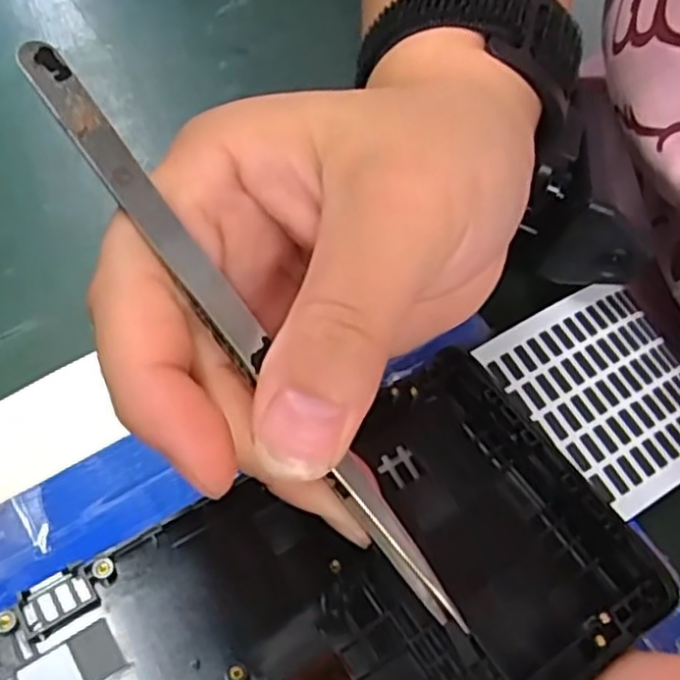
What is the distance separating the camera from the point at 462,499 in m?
0.167

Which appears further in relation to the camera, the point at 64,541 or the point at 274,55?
the point at 274,55

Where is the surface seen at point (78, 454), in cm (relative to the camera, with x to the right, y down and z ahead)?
(-7.8, 3.4, 21.8)

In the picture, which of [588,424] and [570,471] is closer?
[570,471]

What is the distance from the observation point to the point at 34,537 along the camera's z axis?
207mm

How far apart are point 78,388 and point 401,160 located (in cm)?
14.1

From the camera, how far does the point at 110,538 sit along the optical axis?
0.683 ft

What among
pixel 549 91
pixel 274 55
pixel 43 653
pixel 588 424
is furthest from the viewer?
pixel 274 55

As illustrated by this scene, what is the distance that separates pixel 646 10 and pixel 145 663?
0.805 feet

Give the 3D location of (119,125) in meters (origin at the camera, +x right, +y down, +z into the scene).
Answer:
(-0.085, -0.083, 0.277)

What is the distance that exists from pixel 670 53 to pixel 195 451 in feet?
0.678

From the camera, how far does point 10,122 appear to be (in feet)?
0.918

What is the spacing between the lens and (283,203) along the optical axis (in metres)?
0.140

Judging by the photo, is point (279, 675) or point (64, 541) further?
point (64, 541)

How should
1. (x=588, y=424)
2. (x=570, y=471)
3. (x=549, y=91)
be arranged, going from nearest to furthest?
(x=570, y=471) < (x=549, y=91) < (x=588, y=424)

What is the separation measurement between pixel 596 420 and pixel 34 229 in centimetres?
20.3

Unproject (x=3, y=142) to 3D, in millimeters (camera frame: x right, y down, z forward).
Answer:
(-129, -76, 277)

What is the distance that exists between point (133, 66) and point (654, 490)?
0.810 feet

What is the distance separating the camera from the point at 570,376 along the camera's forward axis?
0.226m

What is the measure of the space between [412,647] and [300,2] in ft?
0.849

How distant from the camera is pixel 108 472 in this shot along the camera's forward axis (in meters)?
0.216

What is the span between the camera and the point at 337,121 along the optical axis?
0.141 meters

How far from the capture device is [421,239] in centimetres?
13.0
